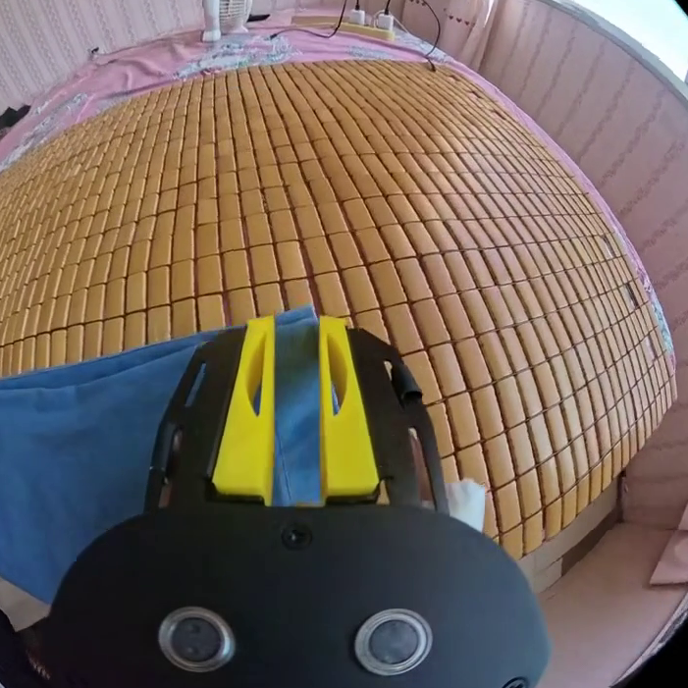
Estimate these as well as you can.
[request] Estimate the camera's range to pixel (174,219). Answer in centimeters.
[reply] About 23 cm from the camera.
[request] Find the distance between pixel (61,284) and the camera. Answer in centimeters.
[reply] I'd estimate 19 cm.
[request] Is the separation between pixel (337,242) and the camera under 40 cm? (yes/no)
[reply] yes
